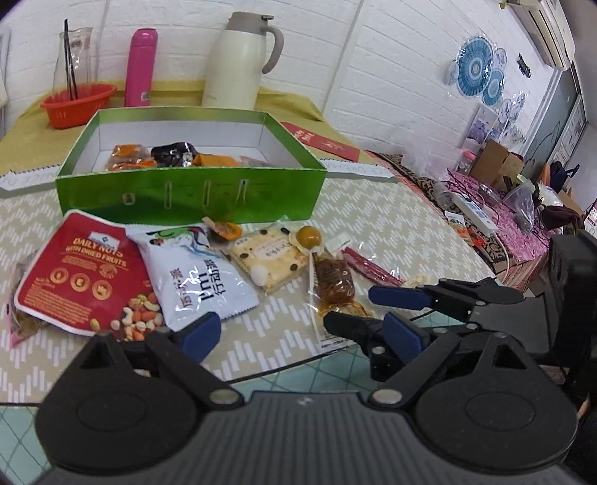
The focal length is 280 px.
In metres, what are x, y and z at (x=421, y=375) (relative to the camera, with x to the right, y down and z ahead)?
(0.032, 0.036, 0.068)

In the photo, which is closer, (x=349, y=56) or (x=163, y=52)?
(x=163, y=52)

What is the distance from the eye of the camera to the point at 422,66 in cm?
79.9

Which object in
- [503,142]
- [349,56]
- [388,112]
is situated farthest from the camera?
[503,142]

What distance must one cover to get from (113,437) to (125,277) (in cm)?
16.2

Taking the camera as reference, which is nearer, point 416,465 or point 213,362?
point 416,465

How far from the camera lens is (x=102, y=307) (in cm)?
14.2

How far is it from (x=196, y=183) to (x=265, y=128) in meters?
0.237

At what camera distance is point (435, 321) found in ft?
0.879

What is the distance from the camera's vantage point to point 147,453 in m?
0.036

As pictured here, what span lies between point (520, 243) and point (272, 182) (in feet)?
3.372

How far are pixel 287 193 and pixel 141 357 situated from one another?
233mm

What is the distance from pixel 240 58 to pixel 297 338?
22.41 inches

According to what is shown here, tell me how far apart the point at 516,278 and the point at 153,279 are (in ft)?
3.625

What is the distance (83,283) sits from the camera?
14.1 cm

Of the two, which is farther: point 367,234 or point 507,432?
point 367,234

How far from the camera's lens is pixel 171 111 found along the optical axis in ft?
1.116

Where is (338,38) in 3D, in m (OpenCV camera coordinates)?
(0.090, -0.604, 0.633)

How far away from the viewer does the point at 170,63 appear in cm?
50.2

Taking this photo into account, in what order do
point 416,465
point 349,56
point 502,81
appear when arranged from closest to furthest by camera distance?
point 416,465 → point 349,56 → point 502,81

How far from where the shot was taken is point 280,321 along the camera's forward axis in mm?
218

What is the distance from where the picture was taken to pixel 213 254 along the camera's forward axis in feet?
0.689

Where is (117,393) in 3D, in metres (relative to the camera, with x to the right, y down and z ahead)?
(-0.048, 0.037, 0.050)
